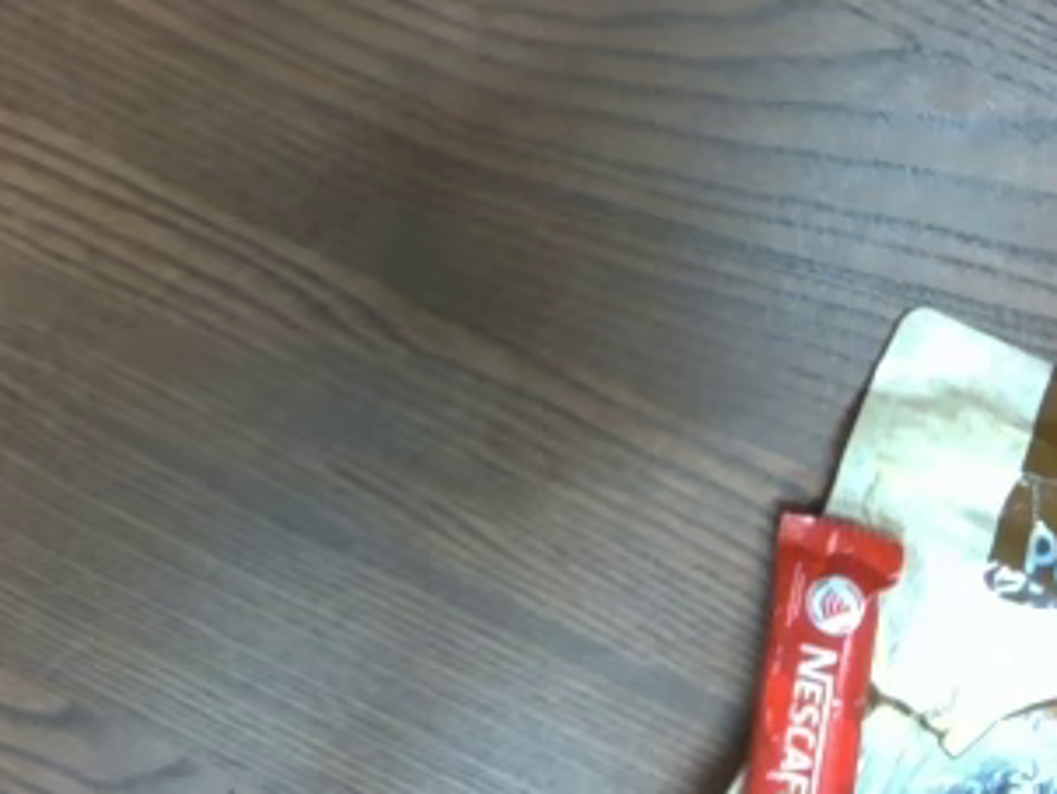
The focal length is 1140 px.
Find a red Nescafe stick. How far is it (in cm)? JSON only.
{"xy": [834, 554], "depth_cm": 30.9}
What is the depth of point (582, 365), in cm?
32.4
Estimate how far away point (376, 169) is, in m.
0.321
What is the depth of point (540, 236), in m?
0.320
